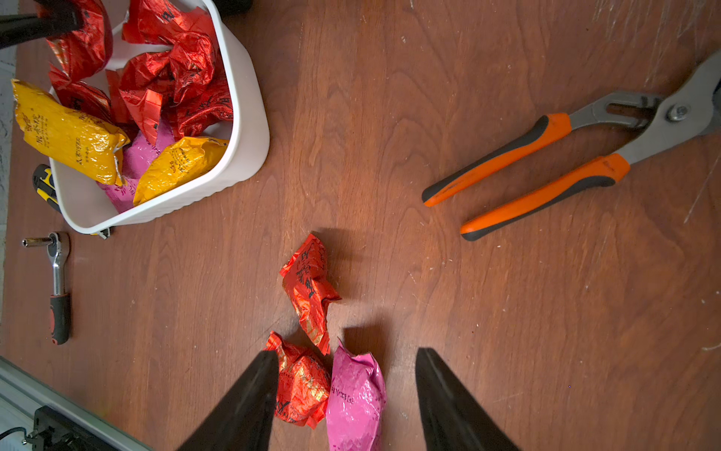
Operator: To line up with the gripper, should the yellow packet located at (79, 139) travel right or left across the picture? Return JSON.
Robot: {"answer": "right"}
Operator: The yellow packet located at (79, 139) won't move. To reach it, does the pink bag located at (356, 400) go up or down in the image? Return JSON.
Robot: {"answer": "up"}
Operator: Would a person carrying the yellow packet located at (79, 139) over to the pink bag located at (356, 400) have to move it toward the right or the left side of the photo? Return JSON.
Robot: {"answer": "right"}
